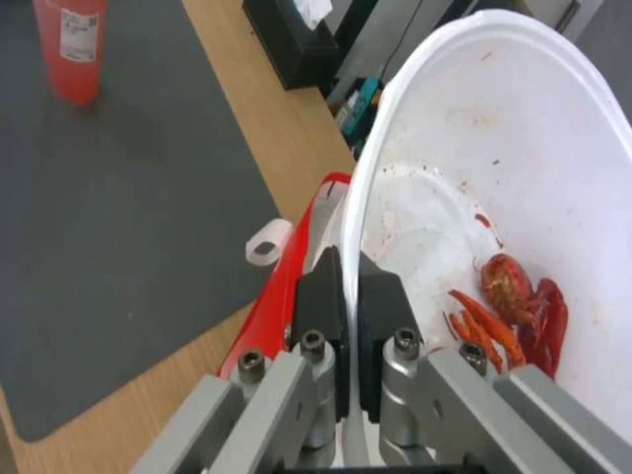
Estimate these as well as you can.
does the white bowl at pixel (526, 164) sit further than 10 inches away from the lens
(Y/N)
N
What's the distance from my viewpoint to point (269, 89), in inches?
28.4 inches
Compute the depth of point (174, 149) in camera coordinates. Measure in inches.
21.0 inches
Is point (336, 116) or is point (32, 361) the farther one from the camera?
Point (336, 116)
